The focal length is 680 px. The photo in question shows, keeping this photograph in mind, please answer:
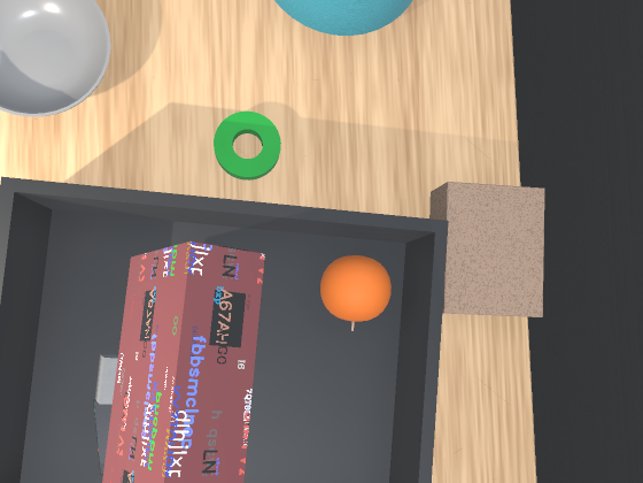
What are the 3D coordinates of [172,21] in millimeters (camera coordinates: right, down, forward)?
(-162, -239, 745)

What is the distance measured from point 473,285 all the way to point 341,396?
0.184 metres

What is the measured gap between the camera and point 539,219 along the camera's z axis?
2.299ft

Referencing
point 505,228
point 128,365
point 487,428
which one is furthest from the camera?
point 487,428

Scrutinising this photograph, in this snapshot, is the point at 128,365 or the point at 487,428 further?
the point at 487,428

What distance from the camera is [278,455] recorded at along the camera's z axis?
28.10 inches

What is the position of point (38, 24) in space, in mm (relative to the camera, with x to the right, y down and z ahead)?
(-298, -228, 724)

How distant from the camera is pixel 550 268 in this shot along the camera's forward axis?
1450 mm

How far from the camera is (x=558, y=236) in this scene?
1.410 m

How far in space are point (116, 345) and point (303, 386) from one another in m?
0.199

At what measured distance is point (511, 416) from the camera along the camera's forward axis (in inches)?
29.45

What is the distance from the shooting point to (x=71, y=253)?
709 millimetres

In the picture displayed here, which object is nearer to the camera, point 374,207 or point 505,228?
point 505,228

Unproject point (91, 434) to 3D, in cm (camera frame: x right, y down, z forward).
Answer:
(-23.4, 19.6, 69.5)

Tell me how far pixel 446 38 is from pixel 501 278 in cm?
28.7

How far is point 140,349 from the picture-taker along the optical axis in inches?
23.41

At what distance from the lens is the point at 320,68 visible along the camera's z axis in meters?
0.759

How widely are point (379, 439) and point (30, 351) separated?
0.369 meters

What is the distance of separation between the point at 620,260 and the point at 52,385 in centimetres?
93.8

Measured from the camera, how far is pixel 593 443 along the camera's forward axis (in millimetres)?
1284

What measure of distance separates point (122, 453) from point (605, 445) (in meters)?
0.969

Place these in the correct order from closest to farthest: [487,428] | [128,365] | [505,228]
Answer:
[128,365]
[505,228]
[487,428]
